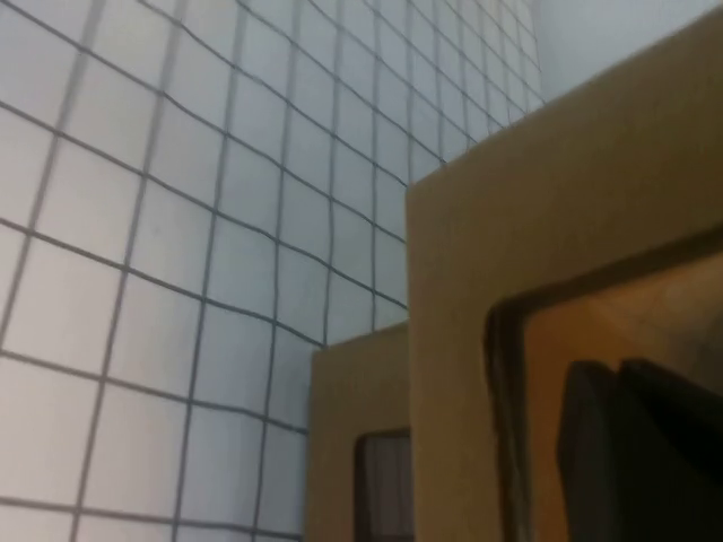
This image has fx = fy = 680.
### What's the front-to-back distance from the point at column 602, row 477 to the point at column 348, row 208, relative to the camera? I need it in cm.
About 35.9 centimetres further away.

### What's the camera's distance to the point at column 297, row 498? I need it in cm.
It's about 33.2 centimetres away.

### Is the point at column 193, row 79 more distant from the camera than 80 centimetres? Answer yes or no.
No

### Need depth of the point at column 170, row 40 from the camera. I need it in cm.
I'd say 36.1 centimetres.

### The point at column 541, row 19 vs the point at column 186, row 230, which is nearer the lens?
The point at column 186, row 230, I think.

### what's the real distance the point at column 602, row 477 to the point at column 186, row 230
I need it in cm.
About 27.6 centimetres apart.

